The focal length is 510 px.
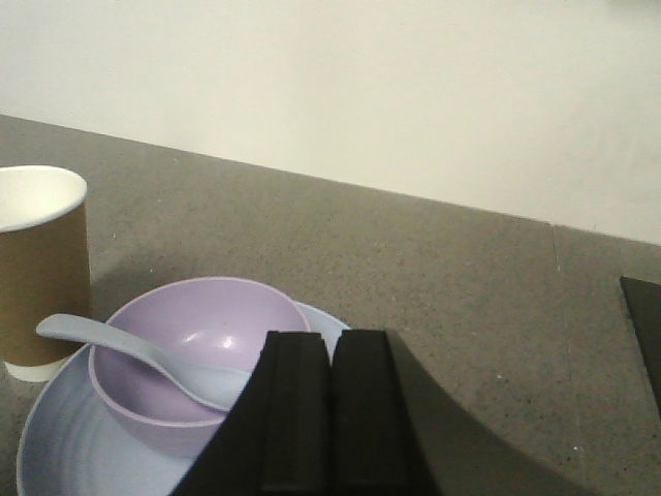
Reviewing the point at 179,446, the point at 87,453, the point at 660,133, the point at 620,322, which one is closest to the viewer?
the point at 179,446

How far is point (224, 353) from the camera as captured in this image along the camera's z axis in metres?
0.37

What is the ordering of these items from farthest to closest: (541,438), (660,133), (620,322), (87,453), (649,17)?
(660,133) > (649,17) > (620,322) > (541,438) > (87,453)

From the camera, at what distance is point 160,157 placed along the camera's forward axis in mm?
721

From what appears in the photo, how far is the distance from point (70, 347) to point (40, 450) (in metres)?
0.08

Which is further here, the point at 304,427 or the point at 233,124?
the point at 233,124

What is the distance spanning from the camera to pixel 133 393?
32.7 centimetres

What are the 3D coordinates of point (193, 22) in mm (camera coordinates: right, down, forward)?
(-176, -271, 661)

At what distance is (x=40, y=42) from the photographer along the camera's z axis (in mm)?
747

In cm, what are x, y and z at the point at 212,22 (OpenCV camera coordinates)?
(-15.0, -26.7, 65.2)

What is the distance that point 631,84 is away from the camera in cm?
53.8

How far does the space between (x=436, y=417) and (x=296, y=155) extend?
638 mm

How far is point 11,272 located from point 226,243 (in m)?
0.24

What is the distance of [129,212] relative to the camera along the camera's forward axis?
58.2 centimetres

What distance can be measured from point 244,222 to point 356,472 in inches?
20.32

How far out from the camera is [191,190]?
0.64 metres

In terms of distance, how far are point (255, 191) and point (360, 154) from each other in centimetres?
14.6

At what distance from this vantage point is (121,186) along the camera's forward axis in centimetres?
63.7

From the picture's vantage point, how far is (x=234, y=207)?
1.996 ft

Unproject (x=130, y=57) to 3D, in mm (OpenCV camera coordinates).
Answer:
(-277, -243, 712)

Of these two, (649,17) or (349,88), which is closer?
(649,17)

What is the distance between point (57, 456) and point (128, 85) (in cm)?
57.0
